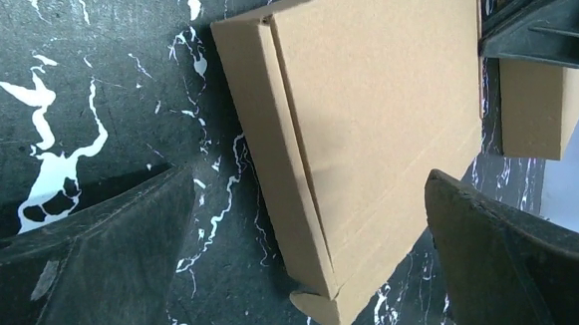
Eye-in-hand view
TCP lateral offset to the cardboard at pixel <543, 96> (cm; count left as positive) ... -24.0
the cardboard at pixel <543, 96> along-axis offset from the fingertips (cm) ... 20.3
